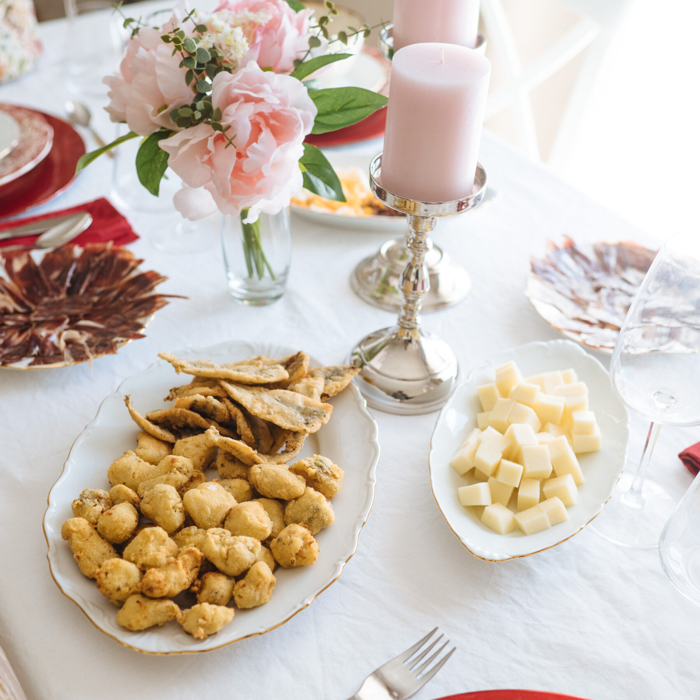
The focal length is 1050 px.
The scalloped white platter at <290, 584> sits 27.9 inches from the camera.
From the viewpoint of this photo, the wine glass at <675, 364> is 29.6 inches away.
Measured from the camera, the closer of the silver candlestick holder at <406, 345> and the spot at pixel <539, 193> is the silver candlestick holder at <406, 345>.
The plate of cured ham at <49, 306> lies at roughly 37.5 inches from the camera.
Comparing the spot at pixel <491, 218> and the spot at pixel <634, 593>, the more distant object is the spot at pixel <491, 218>.
The depth of the spot at pixel <206, 166> is 31.6 inches.
